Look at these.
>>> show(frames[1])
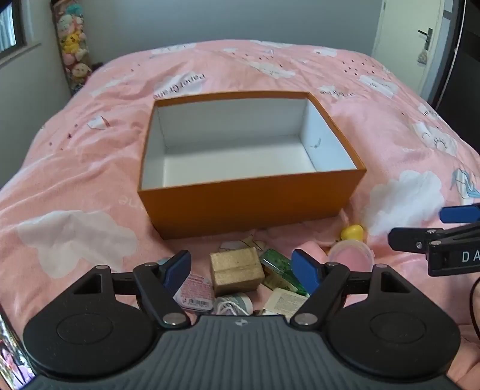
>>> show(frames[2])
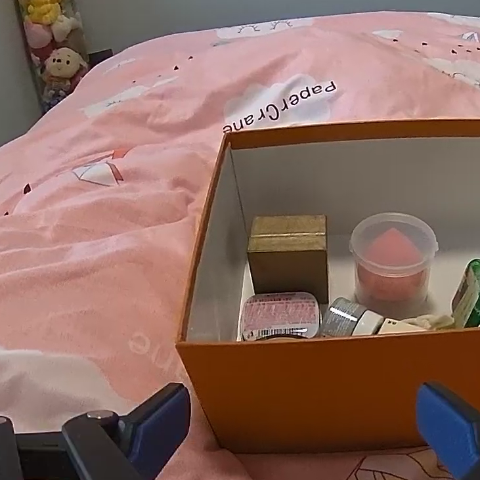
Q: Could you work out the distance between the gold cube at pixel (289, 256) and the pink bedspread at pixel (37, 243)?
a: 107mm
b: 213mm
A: b: 213mm
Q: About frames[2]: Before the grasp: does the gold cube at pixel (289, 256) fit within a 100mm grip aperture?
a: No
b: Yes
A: b: Yes
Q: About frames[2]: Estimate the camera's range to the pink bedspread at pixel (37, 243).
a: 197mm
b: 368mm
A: b: 368mm
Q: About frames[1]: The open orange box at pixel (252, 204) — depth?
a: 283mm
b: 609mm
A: a: 283mm
